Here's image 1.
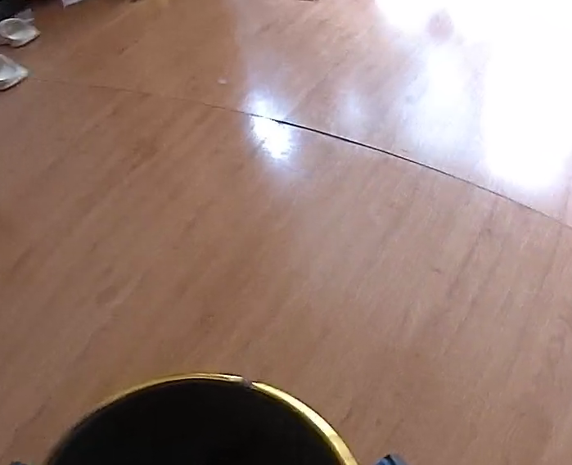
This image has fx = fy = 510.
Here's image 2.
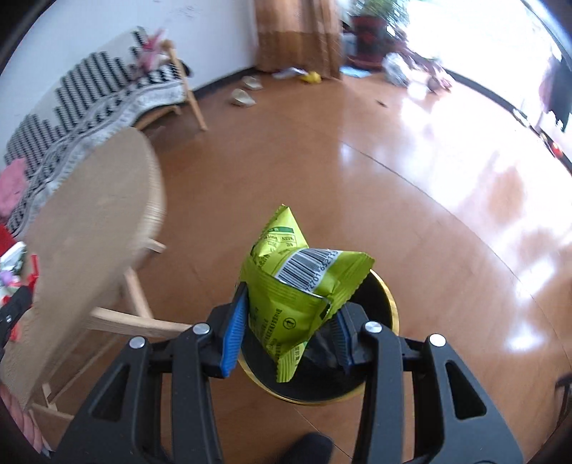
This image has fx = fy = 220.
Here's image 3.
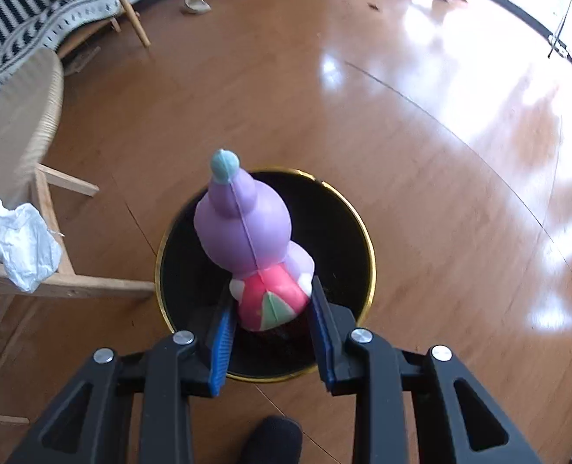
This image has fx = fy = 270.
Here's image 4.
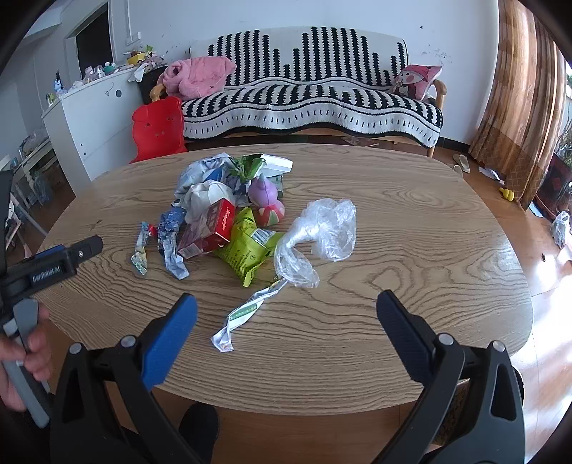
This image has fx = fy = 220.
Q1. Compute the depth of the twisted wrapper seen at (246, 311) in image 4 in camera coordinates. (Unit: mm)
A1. Approx. 219mm.

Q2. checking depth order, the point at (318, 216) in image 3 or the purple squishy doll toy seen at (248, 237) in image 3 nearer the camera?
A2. The purple squishy doll toy seen at (248, 237) in image 3.

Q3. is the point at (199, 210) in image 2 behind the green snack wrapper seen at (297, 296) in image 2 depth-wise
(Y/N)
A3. Y.

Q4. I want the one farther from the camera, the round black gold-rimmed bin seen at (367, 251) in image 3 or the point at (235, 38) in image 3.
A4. The point at (235, 38) in image 3.

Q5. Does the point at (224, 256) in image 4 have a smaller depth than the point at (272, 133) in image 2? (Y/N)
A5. Y.

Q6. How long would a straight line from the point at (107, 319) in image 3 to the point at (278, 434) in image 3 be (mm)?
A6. Approx. 468mm.

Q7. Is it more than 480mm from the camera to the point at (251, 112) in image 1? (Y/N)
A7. Y.

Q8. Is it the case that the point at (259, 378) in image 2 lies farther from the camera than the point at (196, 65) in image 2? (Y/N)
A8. N.

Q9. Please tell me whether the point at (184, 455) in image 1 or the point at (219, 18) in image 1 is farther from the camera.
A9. The point at (219, 18) in image 1.

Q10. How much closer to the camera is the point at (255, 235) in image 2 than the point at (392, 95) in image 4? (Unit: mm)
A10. 190mm.

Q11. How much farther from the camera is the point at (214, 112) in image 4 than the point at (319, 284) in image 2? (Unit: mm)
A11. 861mm.

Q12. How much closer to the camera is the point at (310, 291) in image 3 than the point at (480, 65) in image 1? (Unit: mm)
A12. 899mm.

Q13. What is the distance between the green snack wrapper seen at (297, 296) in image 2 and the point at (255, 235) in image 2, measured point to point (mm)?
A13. Approx. 625mm.

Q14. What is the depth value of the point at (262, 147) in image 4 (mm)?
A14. Approx. 520mm.

